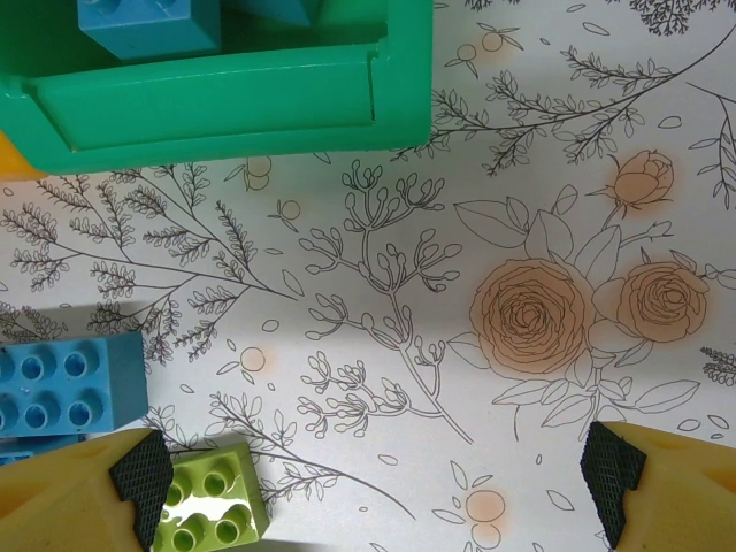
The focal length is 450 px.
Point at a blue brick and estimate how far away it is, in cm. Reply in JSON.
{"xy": [77, 385], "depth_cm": 14.8}
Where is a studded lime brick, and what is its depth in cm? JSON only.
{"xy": [213, 508], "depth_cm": 15.2}
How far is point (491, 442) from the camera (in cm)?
14.9
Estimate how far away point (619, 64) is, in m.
0.145
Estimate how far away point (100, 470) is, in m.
0.072
